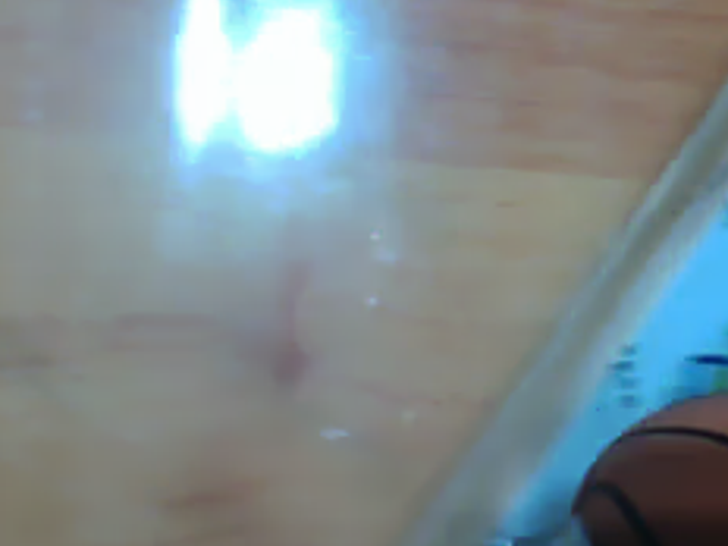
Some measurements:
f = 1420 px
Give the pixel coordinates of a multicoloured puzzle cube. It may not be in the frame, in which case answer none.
none
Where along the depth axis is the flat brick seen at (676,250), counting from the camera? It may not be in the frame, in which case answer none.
none
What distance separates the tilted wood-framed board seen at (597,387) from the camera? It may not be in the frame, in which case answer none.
Roughly 527 mm.
